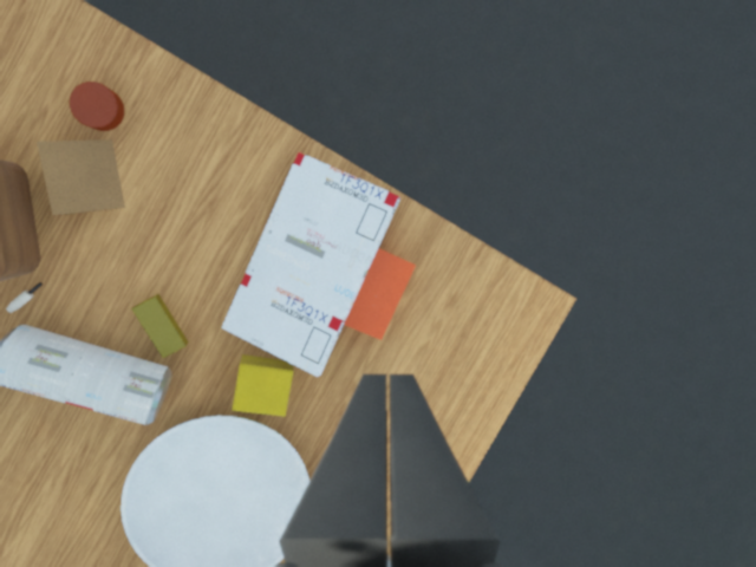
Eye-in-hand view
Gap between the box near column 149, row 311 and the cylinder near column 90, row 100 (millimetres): 150
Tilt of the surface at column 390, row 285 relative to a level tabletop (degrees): 0
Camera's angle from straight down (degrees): 13
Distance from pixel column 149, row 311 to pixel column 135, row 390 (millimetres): 71
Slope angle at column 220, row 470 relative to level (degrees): 0
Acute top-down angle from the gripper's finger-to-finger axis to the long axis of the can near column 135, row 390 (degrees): 22
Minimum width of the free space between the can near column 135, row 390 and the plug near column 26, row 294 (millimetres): 18
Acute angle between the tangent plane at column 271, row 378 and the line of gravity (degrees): 90
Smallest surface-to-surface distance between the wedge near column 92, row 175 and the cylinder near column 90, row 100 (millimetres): 8
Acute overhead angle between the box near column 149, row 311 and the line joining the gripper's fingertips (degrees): 63
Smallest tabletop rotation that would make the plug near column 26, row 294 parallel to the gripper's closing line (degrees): 39
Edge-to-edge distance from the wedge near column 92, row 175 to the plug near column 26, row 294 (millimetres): 65
